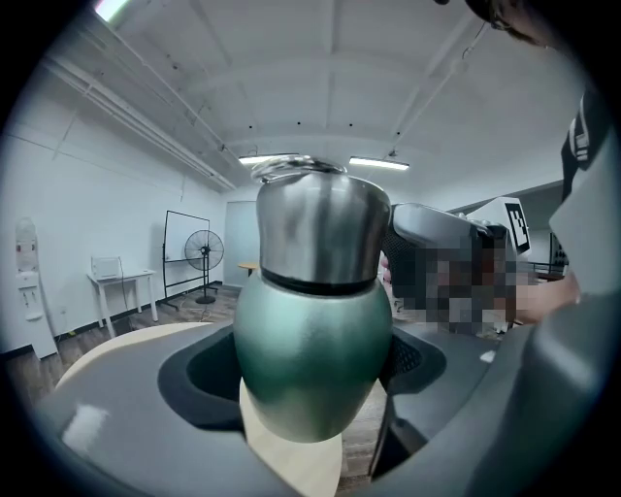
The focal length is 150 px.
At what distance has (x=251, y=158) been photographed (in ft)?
7.815

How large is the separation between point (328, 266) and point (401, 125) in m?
3.645

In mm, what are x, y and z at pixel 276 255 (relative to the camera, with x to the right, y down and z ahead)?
(-22, 5, 94)

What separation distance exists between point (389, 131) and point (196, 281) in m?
5.440

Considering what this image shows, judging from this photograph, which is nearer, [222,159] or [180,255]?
[180,255]

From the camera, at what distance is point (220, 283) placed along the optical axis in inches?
145.07

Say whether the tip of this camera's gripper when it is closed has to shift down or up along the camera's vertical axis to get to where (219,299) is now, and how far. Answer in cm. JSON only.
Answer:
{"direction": "down", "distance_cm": 101.6}

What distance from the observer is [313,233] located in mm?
89

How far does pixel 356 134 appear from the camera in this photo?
97.28 inches

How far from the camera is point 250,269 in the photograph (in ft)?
9.472

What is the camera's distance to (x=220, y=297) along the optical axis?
9.104ft

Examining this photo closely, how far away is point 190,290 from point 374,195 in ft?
12.773

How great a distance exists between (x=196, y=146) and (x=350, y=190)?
12.639 ft

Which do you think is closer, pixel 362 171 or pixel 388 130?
pixel 388 130

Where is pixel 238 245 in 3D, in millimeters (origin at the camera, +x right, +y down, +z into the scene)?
(-1910, -80, 3681)

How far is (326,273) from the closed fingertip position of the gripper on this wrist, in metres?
0.042

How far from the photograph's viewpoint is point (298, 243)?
0.091 metres

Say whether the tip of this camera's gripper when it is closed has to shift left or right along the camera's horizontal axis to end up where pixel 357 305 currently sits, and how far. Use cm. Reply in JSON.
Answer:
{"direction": "right", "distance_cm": 2.4}

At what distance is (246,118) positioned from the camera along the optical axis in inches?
87.90

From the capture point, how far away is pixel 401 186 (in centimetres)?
350.7

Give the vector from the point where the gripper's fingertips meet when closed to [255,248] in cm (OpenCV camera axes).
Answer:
(-141.0, -3.0, 355.4)

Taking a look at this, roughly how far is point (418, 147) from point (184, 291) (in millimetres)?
6085

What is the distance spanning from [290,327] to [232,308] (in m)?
2.912

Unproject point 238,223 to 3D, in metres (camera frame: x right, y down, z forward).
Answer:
(-1.923, -0.657, 3.680)
